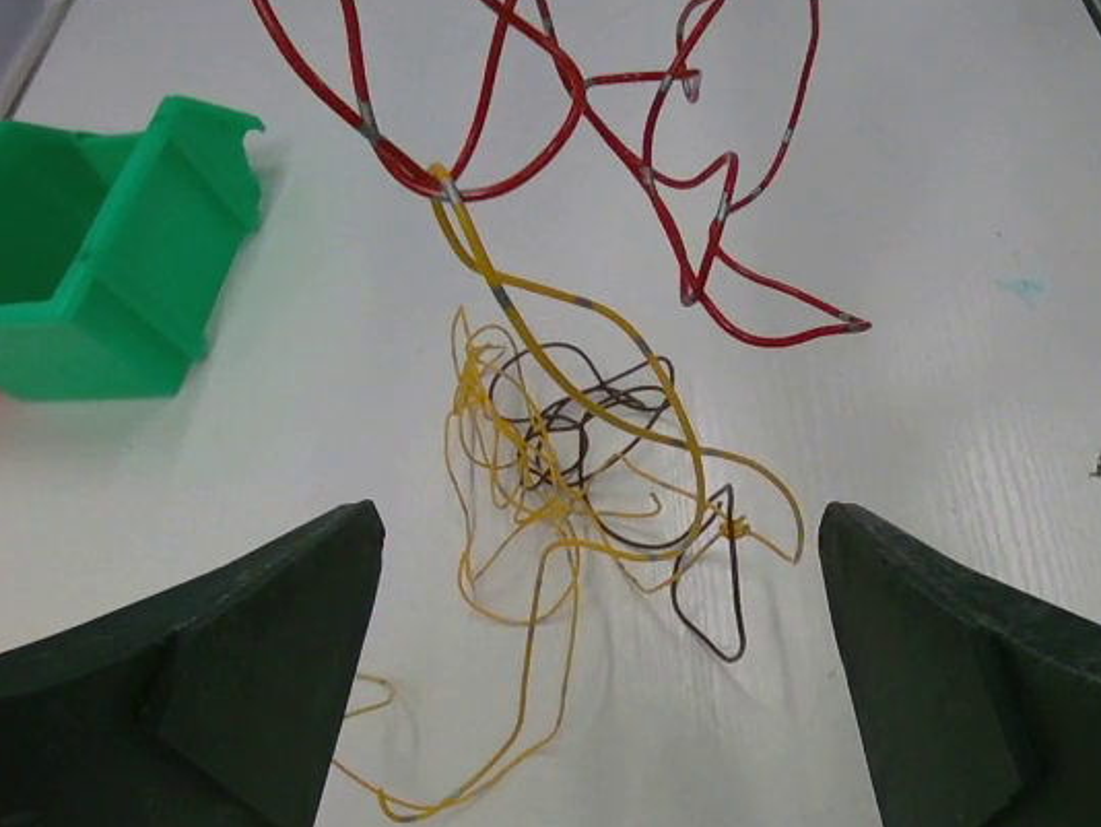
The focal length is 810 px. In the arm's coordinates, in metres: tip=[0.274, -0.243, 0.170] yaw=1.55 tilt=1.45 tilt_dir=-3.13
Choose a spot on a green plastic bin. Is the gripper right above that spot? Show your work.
Green plastic bin: at (104, 242)
Going straight down, the gripper lands at: (728, 707)
Offset right in the picture ≈ -0.255 m
Offset up in the picture ≈ 0.196 m
Picture right, in the arm's axes = (cos(yaw), sin(yaw)) = (cos(1.55), sin(1.55)) = (0.021, 1.000)
Picture up, in the arm's axes = (-sin(yaw), cos(yaw)) = (-1.000, 0.021)
Move = offset right × picture right + offset up × picture up = -0.255 × (0.021, 1.000) + 0.196 × (-1.000, 0.021) = (-0.201, -0.251) m
Goal = tip + move = (0.274, -0.243) + (-0.201, -0.251) = (0.073, -0.494) m
Length of the move = √((-0.201)² + (-0.251)²) = 0.322 m
Lined up (within 0.02 m)? 0.322 ≥ 0.02, so no
